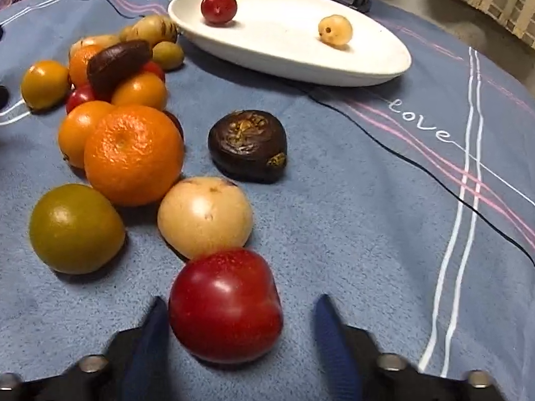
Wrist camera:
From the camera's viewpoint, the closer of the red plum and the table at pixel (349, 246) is the red plum.
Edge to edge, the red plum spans 3.8 centimetres.
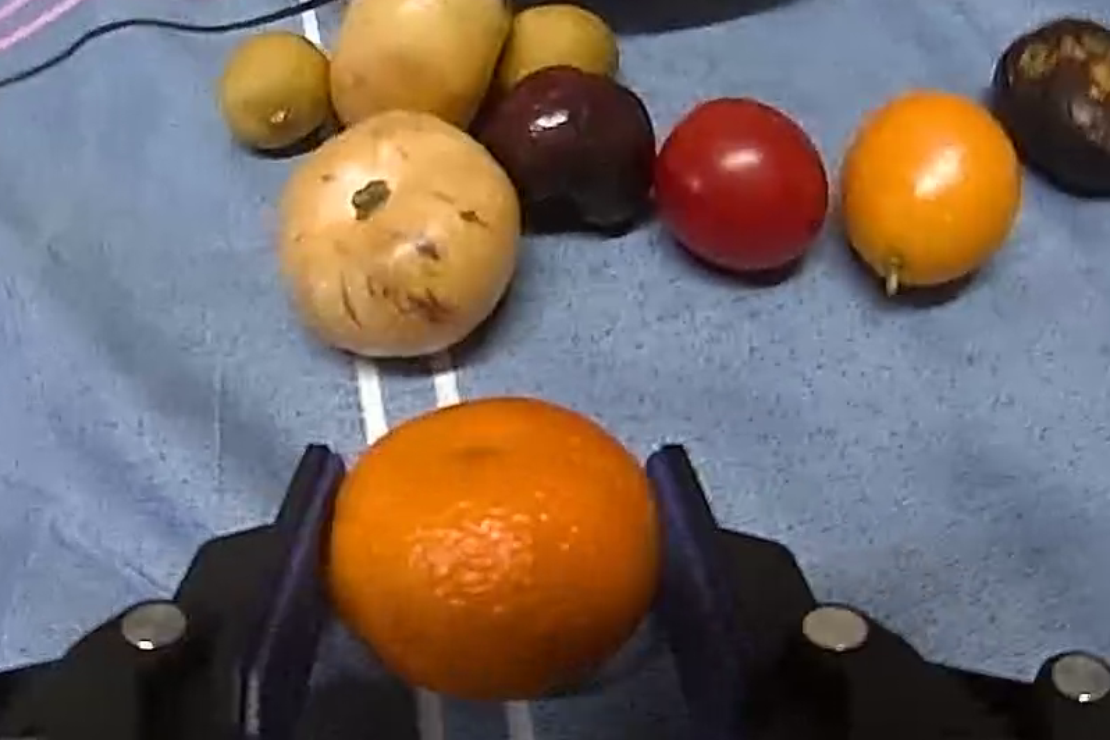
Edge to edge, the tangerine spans 4.1 centimetres.
